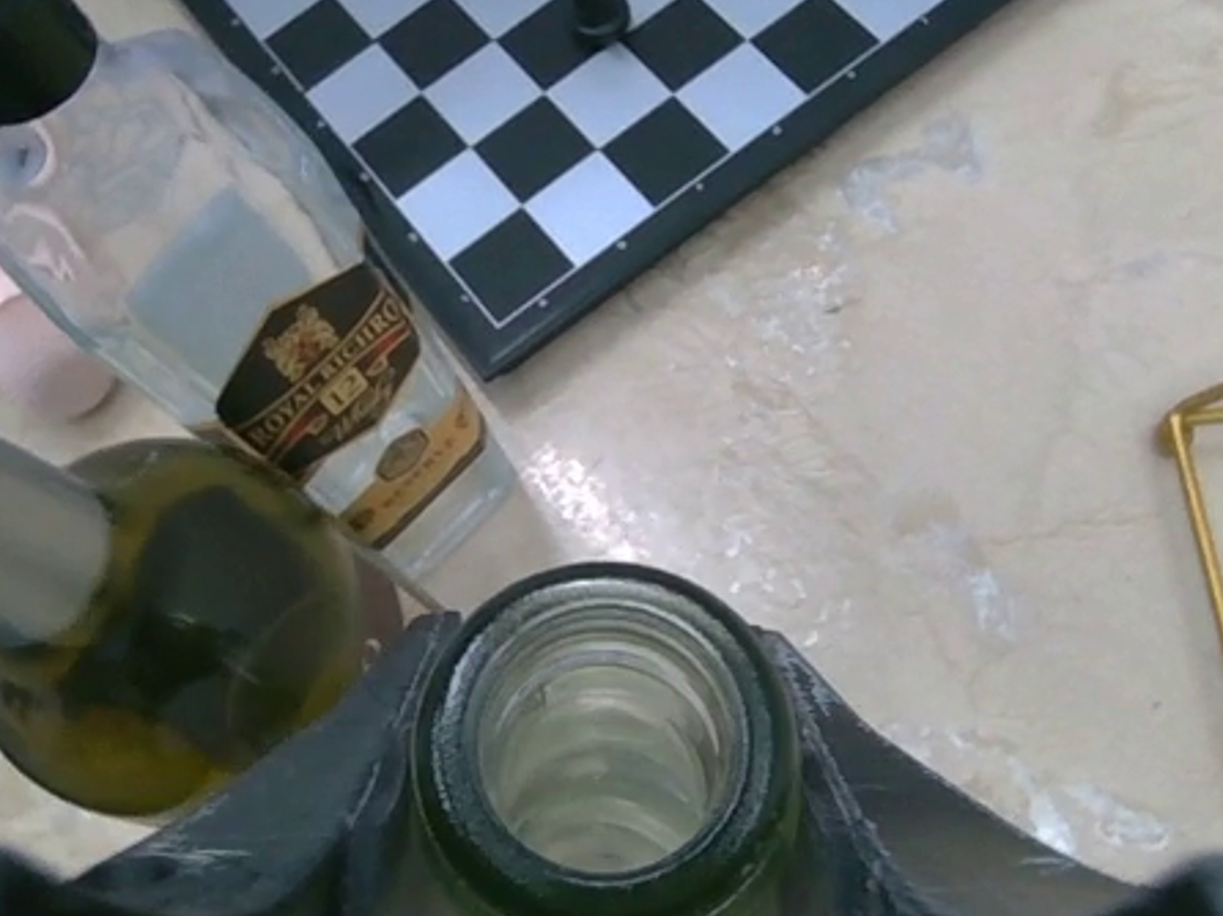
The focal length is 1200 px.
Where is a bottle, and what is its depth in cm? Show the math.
Pixel: (163, 215)
Opposite edges: (14, 278), (217, 56)
Size in the image = √((217 − 14)² + (278 − 56)²) = 301 px
Actual size ≈ 6.2 cm
Distance = focal length × actual size ÷ size in the image = 1200 × 6.2 ÷ 301 = 24.7 cm
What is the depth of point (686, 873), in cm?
10.6
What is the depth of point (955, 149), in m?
0.441
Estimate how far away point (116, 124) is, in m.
0.225
